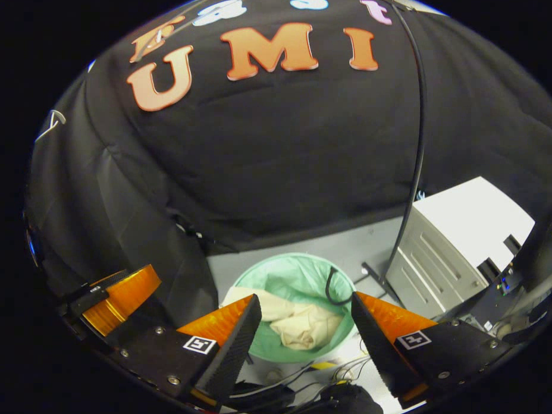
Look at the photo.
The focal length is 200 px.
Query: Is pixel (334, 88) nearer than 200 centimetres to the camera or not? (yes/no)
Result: yes
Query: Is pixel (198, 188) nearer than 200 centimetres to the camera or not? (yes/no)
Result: yes
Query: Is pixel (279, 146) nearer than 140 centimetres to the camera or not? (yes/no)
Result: yes
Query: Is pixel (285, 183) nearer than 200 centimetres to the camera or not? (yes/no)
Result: yes
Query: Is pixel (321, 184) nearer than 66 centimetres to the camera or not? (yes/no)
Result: no
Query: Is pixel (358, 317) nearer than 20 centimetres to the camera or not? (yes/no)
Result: yes
